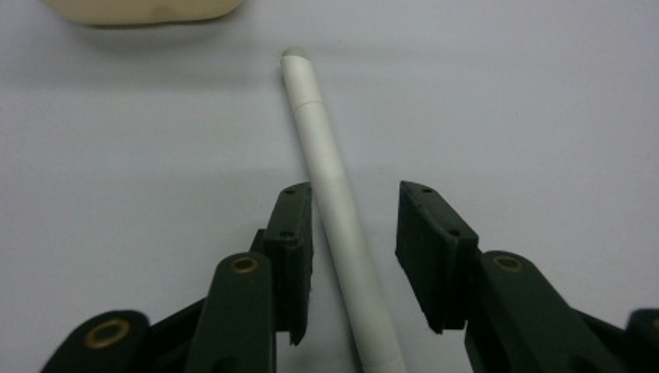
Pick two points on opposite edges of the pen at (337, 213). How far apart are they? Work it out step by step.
Real size ≈ 1.3 cm
Endpoints: (321, 218), (356, 208)
Apparent size = √((356 - 321)² + (218 - 208)²) = 36 px
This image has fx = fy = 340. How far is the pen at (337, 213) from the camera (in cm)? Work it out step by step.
Depth = focal length · real size / apparent size = 340 · 1.3 / 36 = 12.3 cm
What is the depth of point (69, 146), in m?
0.123
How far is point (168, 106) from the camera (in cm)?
13.3
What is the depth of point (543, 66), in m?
0.164
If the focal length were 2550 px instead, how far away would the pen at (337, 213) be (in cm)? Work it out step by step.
Depth = focal length · real size / apparent size = 2550 · 1.3 / 36 = 92.1 cm
